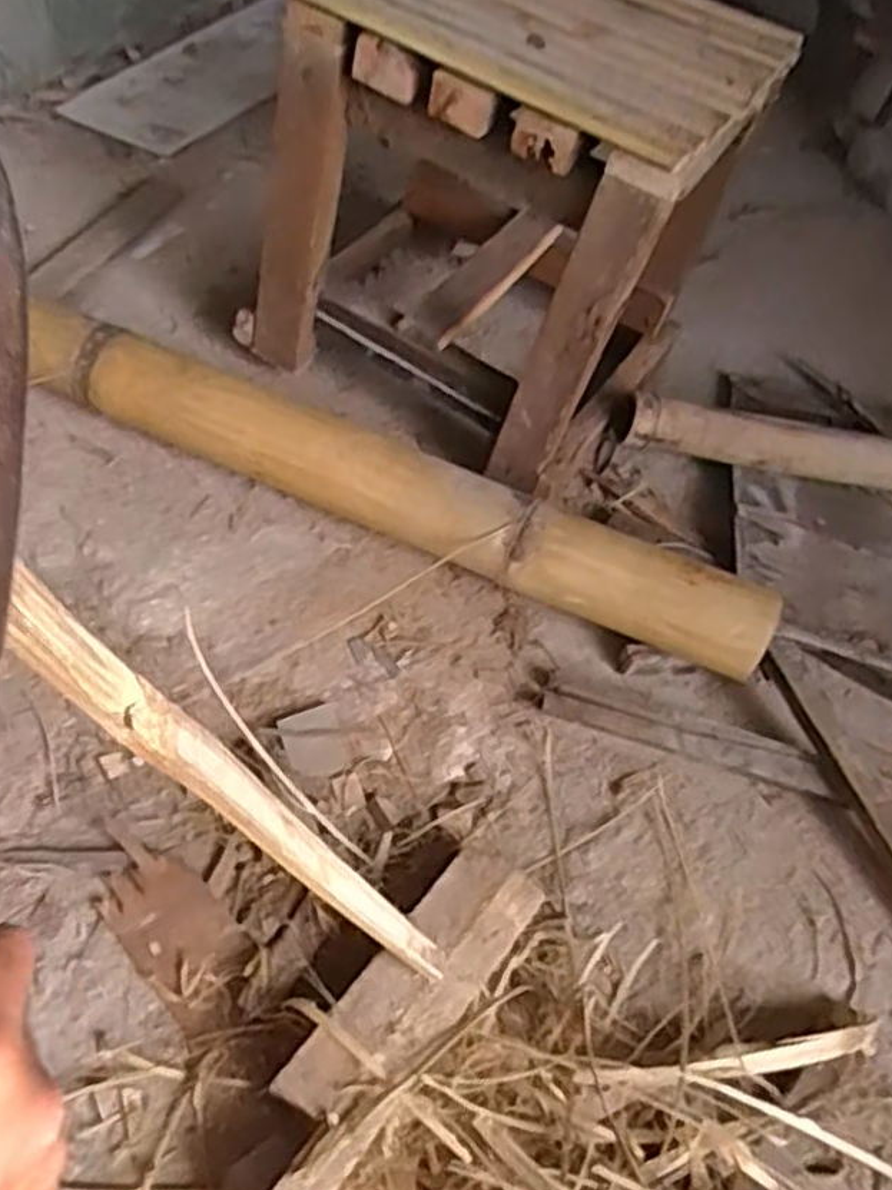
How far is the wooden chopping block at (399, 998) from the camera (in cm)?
72.3
